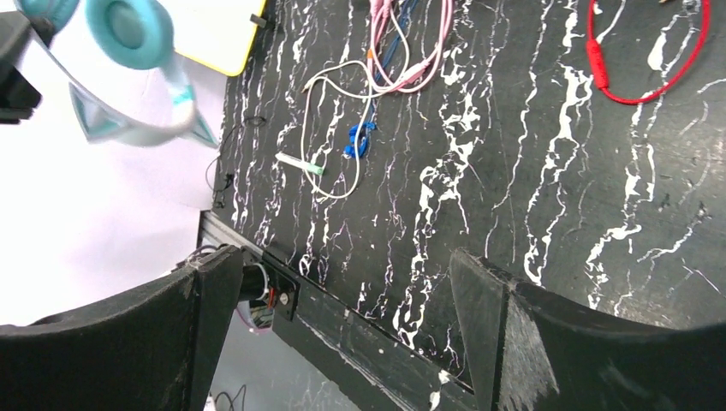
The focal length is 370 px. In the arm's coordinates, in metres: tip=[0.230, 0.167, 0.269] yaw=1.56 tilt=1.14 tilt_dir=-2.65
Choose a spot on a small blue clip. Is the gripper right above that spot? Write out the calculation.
Small blue clip: at (369, 126)
Where the gripper would land: (561, 238)
Gap right in the picture ~ -0.229 m
Gap up in the picture ~ 0.146 m
Picture right, in the arm's axes = (cos(yaw), sin(yaw)) = (cos(1.56), sin(1.56)) = (0.011, 1.000)
Picture up, in the arm's axes = (-sin(yaw), cos(yaw)) = (-1.000, 0.011)
Move = gap right * picture right + gap up * picture up = -0.229 * (0.011, 1.000) + 0.146 * (-1.000, 0.011) = (-0.149, -0.227) m
New position = tip + move = (0.230, 0.167) + (-0.149, -0.227) = (0.081, -0.060) m
Distance to move = sqrt((-0.149)**2 + (-0.227)**2) = 0.272 m
Lined up (within 0.02 m)? 0.272 >= 0.02, so no
